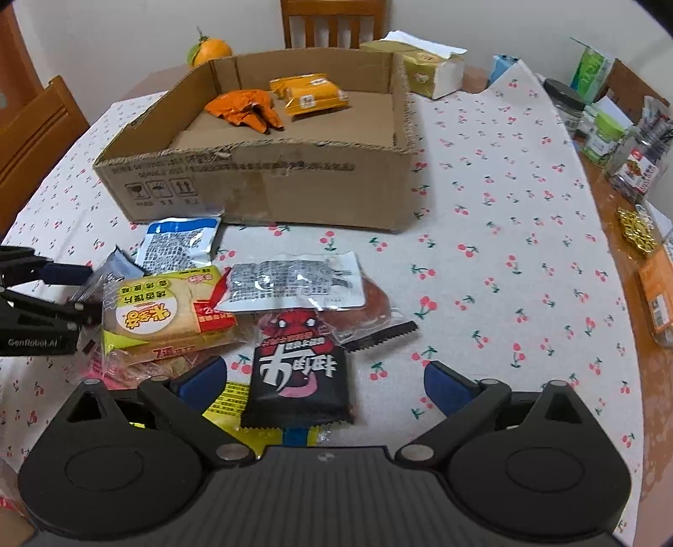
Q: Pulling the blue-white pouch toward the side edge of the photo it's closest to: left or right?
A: Left
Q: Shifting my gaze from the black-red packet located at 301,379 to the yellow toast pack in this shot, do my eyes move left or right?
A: Left
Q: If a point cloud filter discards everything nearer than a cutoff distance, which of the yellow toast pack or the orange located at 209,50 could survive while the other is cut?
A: The orange
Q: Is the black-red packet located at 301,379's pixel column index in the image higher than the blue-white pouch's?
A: Yes
